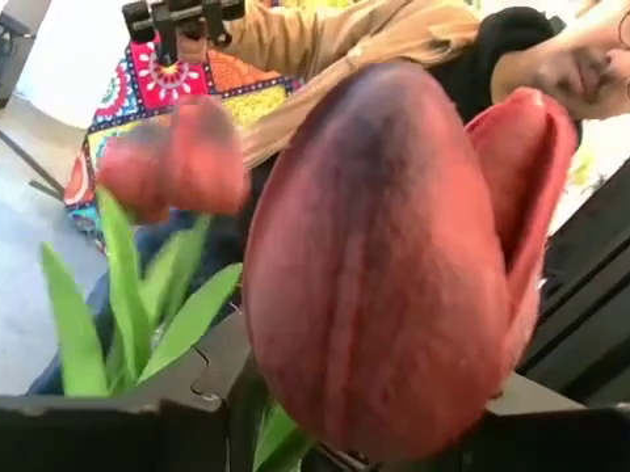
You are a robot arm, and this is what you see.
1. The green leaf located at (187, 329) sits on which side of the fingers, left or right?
left
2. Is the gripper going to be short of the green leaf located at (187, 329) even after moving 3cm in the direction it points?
yep
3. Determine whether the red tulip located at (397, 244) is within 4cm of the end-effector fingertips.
nope
